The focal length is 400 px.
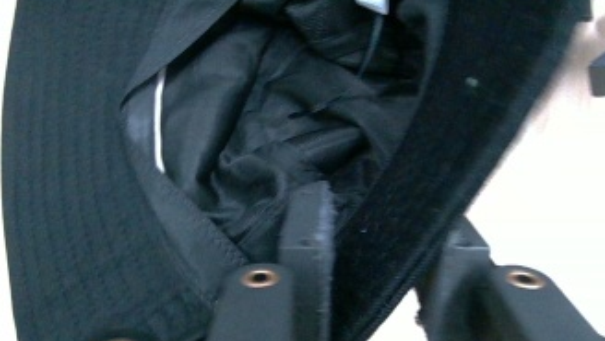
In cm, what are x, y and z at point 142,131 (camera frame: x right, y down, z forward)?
(-9.5, -2.3, 24.8)

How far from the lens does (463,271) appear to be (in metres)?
0.075

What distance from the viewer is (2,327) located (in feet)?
0.656

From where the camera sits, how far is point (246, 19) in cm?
26.7

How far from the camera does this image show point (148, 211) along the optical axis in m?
0.218

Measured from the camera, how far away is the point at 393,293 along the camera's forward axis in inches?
3.23

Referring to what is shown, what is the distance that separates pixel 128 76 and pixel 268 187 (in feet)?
0.375

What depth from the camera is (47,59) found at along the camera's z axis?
240 millimetres

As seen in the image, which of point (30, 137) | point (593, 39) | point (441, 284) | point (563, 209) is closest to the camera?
point (441, 284)

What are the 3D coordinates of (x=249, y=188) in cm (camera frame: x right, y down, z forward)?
(-2.9, 1.1, 22.8)

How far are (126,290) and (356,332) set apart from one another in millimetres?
142

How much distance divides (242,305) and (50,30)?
0.243 metres

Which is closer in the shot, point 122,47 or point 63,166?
point 63,166

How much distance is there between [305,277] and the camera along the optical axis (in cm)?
7.8

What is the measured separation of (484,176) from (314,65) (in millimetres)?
193

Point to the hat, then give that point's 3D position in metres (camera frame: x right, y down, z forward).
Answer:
[80,153], at (-0.122, -0.009, 0.229)

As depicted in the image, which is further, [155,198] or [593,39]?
[593,39]

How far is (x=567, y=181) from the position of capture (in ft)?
0.702
